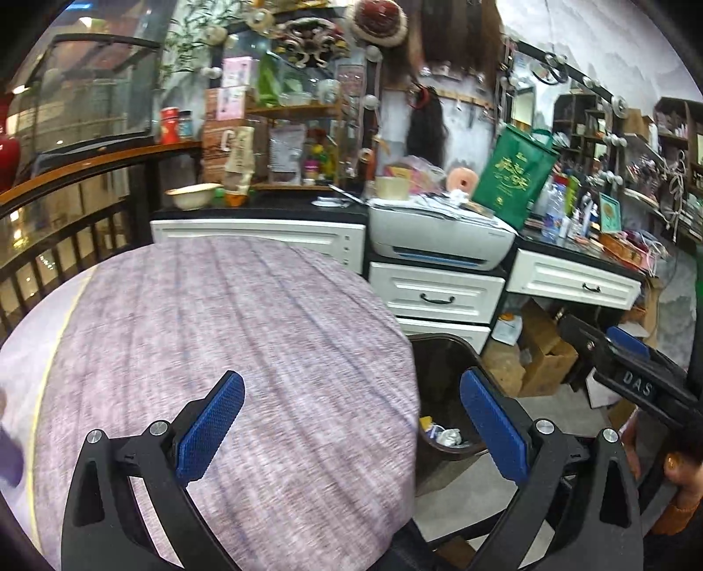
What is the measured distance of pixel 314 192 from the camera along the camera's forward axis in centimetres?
90.5

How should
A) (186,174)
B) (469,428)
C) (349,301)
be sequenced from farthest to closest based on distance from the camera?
(186,174) → (469,428) → (349,301)

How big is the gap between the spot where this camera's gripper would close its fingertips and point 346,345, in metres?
0.176

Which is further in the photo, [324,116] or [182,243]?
[324,116]

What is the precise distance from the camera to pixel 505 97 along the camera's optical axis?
713 mm

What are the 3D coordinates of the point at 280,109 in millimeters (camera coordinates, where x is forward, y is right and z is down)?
(707, -238, -606)

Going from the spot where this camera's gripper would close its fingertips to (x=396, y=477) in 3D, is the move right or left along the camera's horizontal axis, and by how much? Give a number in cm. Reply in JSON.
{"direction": "right", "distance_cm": 3.4}

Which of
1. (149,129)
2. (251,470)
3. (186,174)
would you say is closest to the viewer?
(251,470)

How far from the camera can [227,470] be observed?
0.526 ft

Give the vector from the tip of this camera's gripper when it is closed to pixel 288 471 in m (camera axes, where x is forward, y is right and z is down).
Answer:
(0.038, -0.049, 0.100)

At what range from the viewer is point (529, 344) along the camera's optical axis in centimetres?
102.2

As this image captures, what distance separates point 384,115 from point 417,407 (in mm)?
1032

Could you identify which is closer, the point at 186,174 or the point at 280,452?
the point at 280,452

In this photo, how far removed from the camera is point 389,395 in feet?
0.805

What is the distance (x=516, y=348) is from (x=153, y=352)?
4.028 ft

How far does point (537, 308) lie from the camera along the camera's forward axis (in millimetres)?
1062

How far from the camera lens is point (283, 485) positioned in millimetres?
158

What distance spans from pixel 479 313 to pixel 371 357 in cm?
65.3

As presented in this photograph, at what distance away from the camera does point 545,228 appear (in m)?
0.737

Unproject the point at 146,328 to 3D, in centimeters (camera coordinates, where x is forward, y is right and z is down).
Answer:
(29.1, -28.5, 4.6)

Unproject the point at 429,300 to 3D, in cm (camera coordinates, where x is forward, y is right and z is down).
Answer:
(80.2, 23.3, 1.7)

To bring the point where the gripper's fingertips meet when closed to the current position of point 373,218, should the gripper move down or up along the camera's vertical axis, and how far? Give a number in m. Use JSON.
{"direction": "up", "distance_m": 0.235}

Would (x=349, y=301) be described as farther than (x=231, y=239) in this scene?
No

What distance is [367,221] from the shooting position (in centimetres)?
71.4

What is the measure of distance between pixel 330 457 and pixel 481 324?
0.797 meters

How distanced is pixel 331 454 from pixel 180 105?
1534mm

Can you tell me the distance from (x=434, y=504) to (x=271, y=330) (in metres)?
0.809
